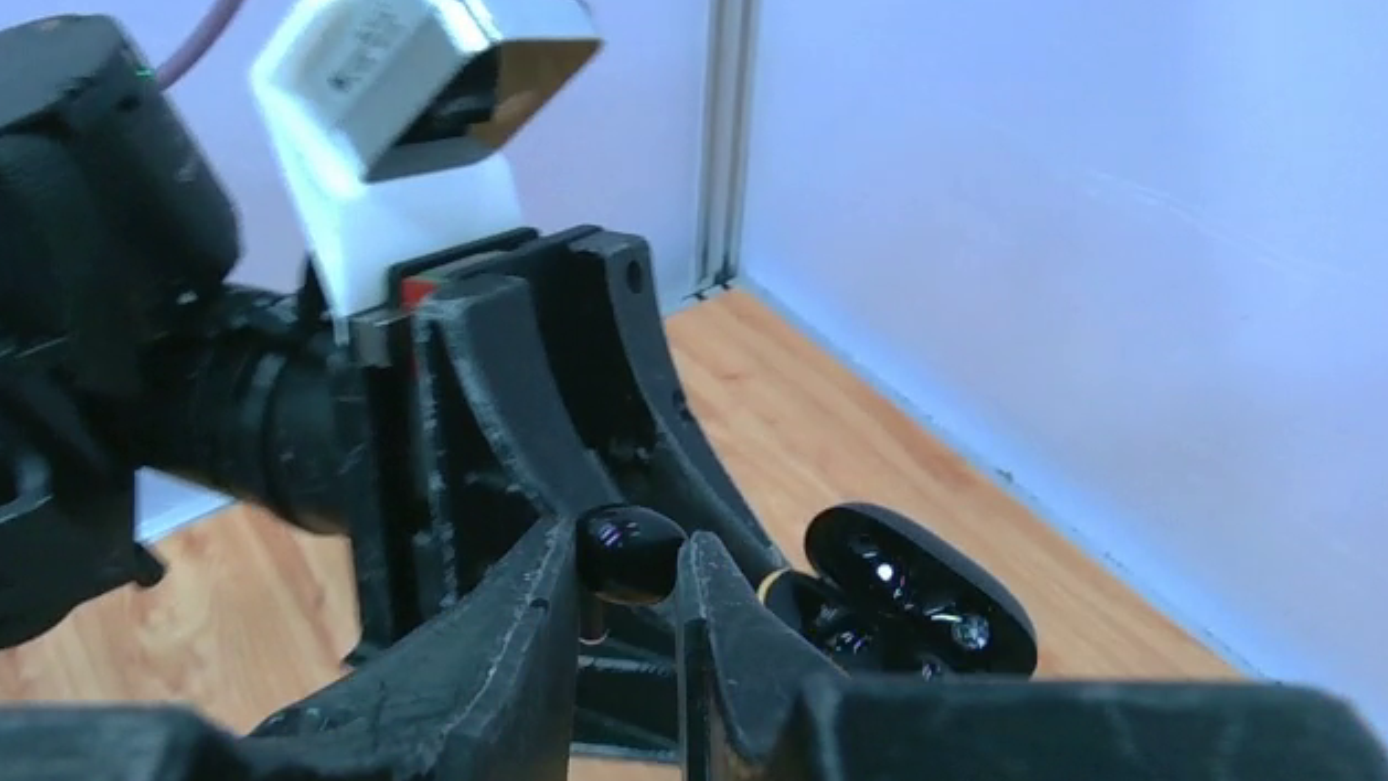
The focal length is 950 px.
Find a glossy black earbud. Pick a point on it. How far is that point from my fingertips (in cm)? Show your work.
Where the fingertips would meet: pixel (627, 544), depth ≈ 14.9 cm
Glossy black earbud: pixel (632, 539), depth ≈ 13.3 cm
Ahead = object depth − fingertip depth = 13.3 − 14.9 = -1.6 cm
Right of the fingertips ≈ 0.1 cm
Down from the fingertips ≈ -0.3 cm
Total distance = √(ahead² + right² + down²) = √((-1.6)² + 0.1² + (-0.3)²) = 1.6 cm
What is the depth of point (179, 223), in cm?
20.8
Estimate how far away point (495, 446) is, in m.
0.175
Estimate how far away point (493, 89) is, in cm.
17.4
